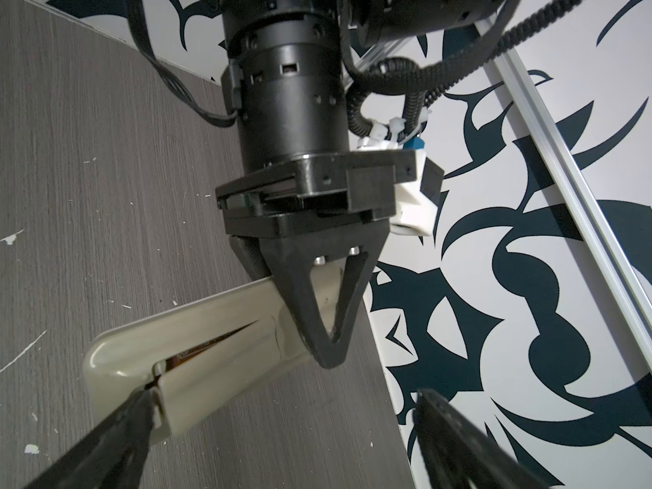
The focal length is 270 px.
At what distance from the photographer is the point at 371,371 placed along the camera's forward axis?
2.019 feet

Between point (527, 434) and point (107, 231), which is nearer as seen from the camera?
point (107, 231)

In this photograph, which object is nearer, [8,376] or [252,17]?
[252,17]

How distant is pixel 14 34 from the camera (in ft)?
0.976

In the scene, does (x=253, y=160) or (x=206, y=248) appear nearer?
(x=253, y=160)

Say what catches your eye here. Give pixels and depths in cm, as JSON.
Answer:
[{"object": "battery cover", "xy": [217, 372], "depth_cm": 11.5}, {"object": "remote control", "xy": [210, 334], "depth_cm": 11.5}]

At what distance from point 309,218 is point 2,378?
1.073 feet

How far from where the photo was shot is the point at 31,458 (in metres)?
0.208

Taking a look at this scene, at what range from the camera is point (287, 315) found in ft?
0.454

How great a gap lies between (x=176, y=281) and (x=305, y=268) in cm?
31.1

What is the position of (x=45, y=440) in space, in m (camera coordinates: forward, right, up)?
(0.218, -0.262, -0.172)

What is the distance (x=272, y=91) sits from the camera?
0.380 feet

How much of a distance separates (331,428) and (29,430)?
0.410 metres

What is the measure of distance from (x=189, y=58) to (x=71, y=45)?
219mm

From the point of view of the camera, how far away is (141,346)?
99 mm

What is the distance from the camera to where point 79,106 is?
1.082ft

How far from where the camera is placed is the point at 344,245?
0.429 feet

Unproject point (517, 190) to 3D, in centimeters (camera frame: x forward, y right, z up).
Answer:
(54.5, 33.4, 9.0)
